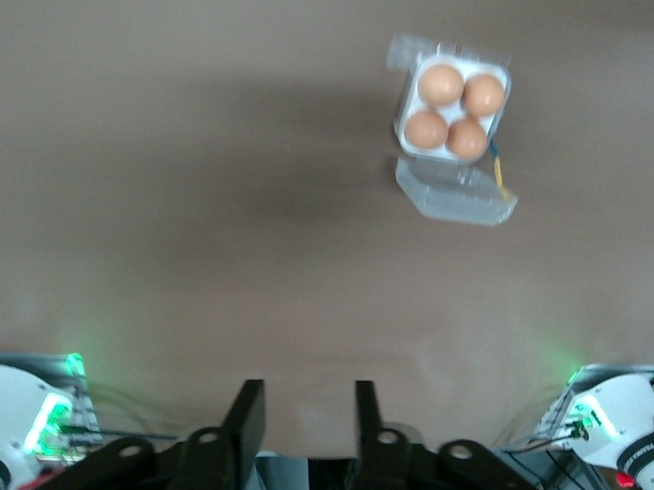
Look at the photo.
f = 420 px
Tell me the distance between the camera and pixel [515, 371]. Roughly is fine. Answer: 73 cm.
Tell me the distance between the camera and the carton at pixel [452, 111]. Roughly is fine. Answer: 43 cm.
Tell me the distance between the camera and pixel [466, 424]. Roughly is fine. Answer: 80 cm.
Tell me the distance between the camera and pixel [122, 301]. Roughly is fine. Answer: 54 cm.
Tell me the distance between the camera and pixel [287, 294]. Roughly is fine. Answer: 57 cm.
